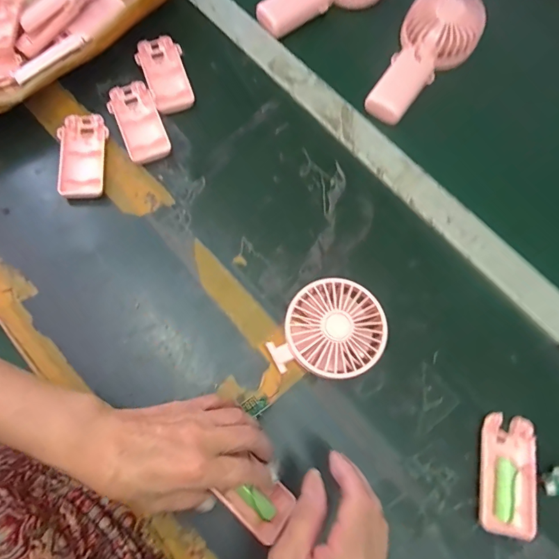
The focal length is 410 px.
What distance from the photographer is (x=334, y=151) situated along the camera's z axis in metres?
0.472

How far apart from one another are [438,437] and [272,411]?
0.153 meters

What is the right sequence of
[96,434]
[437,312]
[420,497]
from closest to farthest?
[96,434], [420,497], [437,312]

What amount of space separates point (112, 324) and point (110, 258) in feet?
0.228

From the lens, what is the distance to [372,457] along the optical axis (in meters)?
0.376

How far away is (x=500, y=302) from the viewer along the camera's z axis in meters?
0.439

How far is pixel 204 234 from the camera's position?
1.395 ft

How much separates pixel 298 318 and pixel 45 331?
9.47 inches

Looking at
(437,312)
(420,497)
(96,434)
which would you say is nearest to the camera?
(96,434)

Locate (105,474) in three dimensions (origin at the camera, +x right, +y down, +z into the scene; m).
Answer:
(-0.115, 0.129, 0.259)

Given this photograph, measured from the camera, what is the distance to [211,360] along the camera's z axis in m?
0.387

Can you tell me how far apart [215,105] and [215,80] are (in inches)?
1.29

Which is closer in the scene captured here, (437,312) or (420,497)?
(420,497)

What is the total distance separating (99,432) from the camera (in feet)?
0.886

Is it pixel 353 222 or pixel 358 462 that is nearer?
pixel 358 462

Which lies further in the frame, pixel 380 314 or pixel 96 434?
pixel 380 314

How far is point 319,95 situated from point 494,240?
0.252m

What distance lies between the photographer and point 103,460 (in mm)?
262

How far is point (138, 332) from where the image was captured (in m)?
0.386

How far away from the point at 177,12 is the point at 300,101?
19.0cm

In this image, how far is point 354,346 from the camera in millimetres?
365

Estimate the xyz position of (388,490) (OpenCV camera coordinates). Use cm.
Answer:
(9.4, 18.6, 36.7)

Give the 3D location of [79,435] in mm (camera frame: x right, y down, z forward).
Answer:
(-136, 106, 266)
